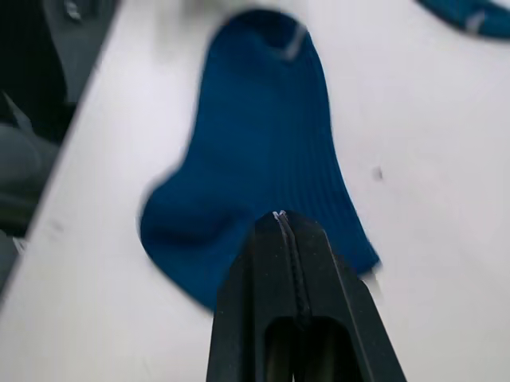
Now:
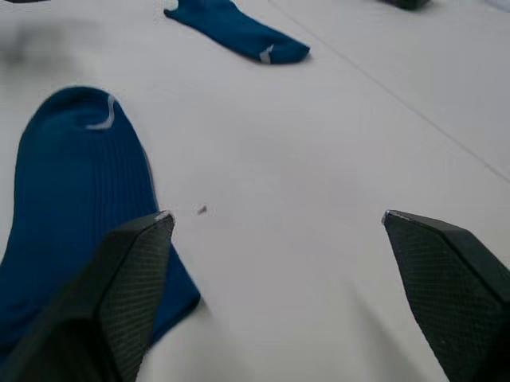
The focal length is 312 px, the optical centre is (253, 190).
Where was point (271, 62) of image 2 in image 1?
[478, 32]
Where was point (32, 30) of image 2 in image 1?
out of view
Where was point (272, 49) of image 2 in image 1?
[485, 18]
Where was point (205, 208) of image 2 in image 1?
[380, 174]
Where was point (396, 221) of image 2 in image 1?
on the gripper
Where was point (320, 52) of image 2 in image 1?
out of view
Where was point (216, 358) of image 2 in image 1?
hidden
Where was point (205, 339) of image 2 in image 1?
hidden
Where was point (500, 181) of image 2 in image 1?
out of view
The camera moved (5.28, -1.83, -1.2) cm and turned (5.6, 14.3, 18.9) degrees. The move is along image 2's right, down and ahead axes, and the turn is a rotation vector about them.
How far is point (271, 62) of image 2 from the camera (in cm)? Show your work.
In image 1: (478, 32)
Lens distortion: too large to triangulate
Depth by eye ~ 32.0 cm
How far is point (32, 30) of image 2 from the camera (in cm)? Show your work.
In image 1: out of view, so can't triangulate
Depth by eye ~ 32.0 cm
